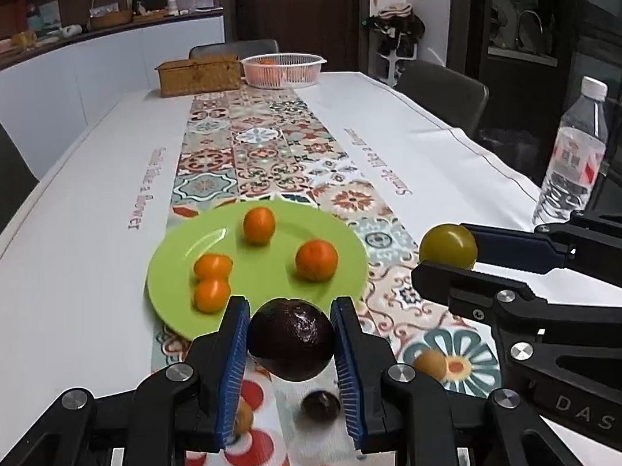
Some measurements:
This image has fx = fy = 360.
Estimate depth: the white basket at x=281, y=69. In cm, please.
Around 96.8 cm.
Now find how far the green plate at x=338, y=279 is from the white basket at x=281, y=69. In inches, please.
Around 31.7 in.
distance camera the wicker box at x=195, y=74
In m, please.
Around 0.986 m.
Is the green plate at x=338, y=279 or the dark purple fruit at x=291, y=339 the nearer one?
The dark purple fruit.
